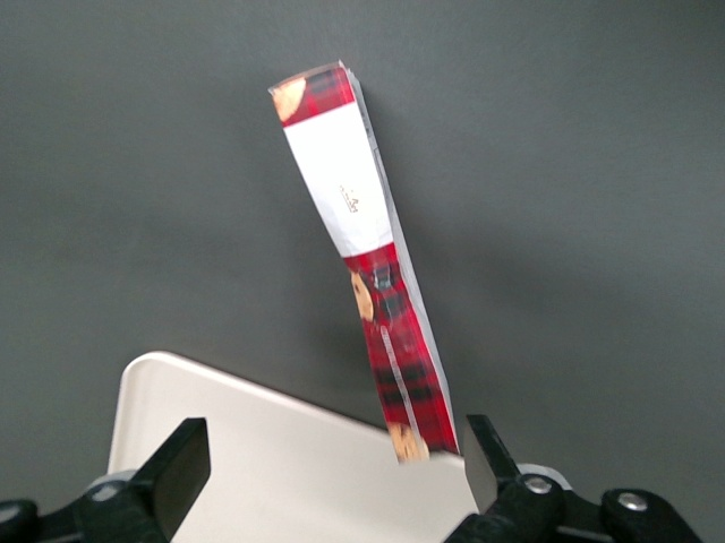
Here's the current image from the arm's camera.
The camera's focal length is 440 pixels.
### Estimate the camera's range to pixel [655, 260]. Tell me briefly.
299 mm.

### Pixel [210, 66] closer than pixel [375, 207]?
No

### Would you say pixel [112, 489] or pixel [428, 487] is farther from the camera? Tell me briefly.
My answer is pixel [428, 487].

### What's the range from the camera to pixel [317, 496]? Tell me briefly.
The depth is 390 mm.

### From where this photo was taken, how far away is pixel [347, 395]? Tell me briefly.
359 mm, roughly.

